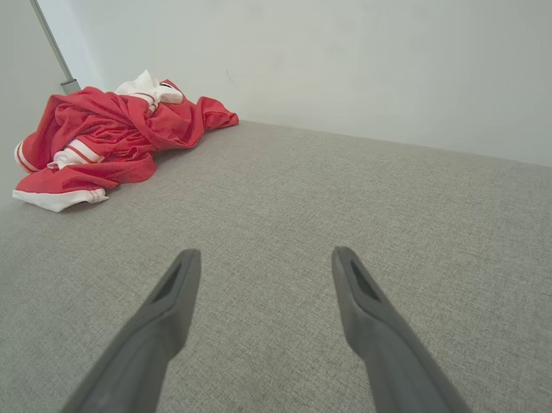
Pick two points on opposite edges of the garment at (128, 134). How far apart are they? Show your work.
True size ≈ 27.2 cm
Opposite edges: (19, 164), (227, 108)
Size in the image = sqrt((227 - 19)^2 + (164 - 108)^2) = 215 px
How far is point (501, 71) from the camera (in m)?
0.39
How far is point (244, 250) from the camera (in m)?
0.24
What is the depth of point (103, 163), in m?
0.34
